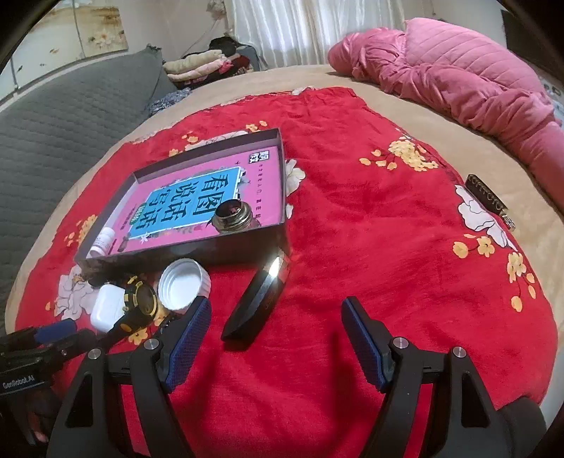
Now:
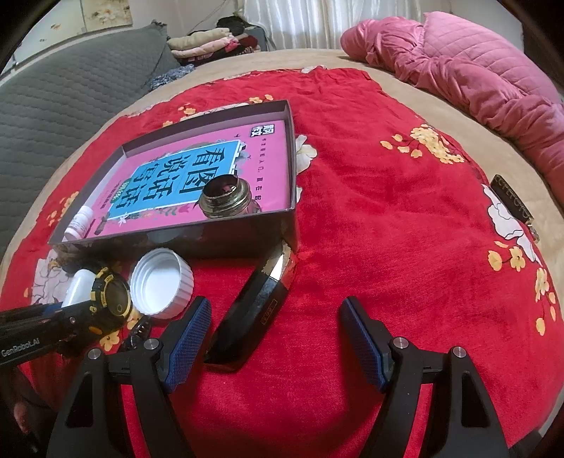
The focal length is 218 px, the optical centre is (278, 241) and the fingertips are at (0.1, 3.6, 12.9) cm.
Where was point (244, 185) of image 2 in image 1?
[246, 206]
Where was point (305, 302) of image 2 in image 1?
[297, 292]
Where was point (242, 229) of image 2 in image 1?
[246, 240]
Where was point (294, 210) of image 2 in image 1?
[286, 223]
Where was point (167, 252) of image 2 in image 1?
[189, 261]
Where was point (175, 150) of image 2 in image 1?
[184, 177]
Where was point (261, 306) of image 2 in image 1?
[262, 297]
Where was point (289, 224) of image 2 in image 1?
[283, 234]
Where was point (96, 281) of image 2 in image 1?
[128, 286]
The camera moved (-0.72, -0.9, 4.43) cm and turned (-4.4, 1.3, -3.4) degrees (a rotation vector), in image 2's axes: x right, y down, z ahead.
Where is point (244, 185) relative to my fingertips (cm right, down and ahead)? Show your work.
Same point in image 1: (246, 206)
Lens distortion: small
Without the rotation = (246, 206) rotated by (4.4, -1.3, 3.4) degrees = (243, 186)
Disparity in x = 243 - 244 = -1 px, too small to triangulate
Depth ≈ 13.9 cm
Right of the camera ≈ -2.3 cm
Down from the camera ≈ -3.7 cm
Offset = (right, down, depth) - fingertips = (-2.3, -3.7, 13.9) - (0.1, 3.6, 12.9) = (-2.4, -7.3, 1.0) cm
If I closed now, would that point be between the fingertips? no
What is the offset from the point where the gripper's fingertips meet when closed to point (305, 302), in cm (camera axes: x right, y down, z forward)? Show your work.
Same point in image 1: (297, 292)
Lens distortion: small
Without the rotation = (297, 292) rotated by (4.4, -1.3, 3.4) degrees = (289, 275)
Disparity in y = 275 - 302 = -27 px
Pixels from centre = 275 - 241 = 34 px
Depth = (focal length × move down - pixels from centre × move ahead) / disparity = (218 × (-0.9) - 34 × 4.43) / (-27) = (-196.2 - 150.62) / (-27) = -346.82 / (-27) = 12.8 cm
Right of the camera ≈ 1.7 cm
Down from the camera ≈ 3.8 cm
Offset = (right, down, depth) - fingertips = (1.7, 3.8, 12.8) - (0.1, 3.6, 12.9) = (1.6, 0.2, -0.1) cm
If I closed now, would that point be between the fingertips? yes
